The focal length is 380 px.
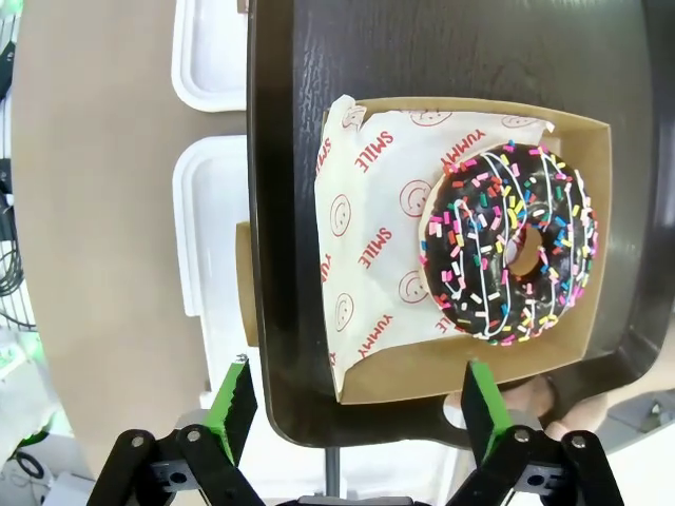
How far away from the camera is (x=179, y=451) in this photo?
0.317 ft

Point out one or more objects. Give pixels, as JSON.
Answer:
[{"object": "sprinkled chocolate donut", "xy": [512, 248]}, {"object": "card box", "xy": [422, 369]}]

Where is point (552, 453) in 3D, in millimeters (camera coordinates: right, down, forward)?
(62, 56, 89)

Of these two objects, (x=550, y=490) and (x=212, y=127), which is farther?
(x=212, y=127)

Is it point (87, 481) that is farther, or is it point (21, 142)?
point (87, 481)

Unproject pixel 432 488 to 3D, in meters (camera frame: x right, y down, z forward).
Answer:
(0.149, 0.355, 0.516)

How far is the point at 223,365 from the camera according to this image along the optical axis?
414 millimetres

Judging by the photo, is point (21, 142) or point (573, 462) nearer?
point (573, 462)

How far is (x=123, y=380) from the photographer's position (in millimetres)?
421

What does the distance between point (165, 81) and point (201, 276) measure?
210 millimetres

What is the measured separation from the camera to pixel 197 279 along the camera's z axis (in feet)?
1.221

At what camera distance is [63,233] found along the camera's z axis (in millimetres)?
365

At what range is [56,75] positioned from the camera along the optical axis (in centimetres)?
31.5

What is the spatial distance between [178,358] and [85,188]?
22.7 centimetres

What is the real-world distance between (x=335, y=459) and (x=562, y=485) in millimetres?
188

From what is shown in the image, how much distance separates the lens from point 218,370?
41.3cm

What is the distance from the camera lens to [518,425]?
0.335ft

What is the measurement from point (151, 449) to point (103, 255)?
1.183 feet
